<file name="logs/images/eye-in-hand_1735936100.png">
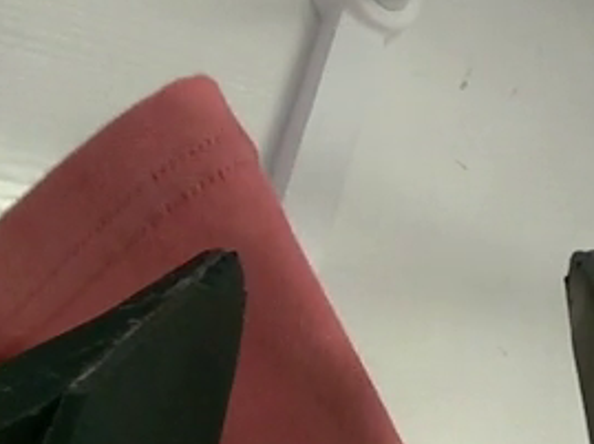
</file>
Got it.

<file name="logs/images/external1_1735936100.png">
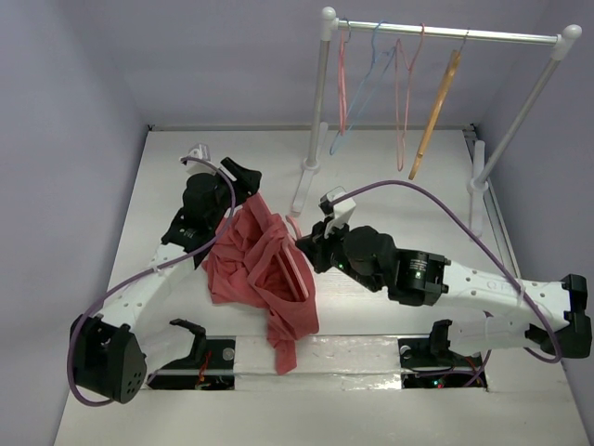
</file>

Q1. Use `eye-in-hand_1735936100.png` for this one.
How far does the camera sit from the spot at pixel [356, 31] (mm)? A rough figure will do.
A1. Around 437 mm.

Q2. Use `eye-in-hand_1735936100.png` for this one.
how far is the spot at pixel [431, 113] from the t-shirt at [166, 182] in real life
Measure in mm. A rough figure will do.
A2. Around 331 mm.

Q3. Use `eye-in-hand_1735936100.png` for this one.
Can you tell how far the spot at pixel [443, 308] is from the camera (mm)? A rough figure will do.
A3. Around 456 mm.

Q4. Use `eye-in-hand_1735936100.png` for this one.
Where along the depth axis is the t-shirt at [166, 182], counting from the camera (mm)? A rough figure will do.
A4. Around 170 mm.

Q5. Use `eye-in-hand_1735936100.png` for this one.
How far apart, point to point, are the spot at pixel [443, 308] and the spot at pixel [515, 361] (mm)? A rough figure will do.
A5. Around 60 mm.

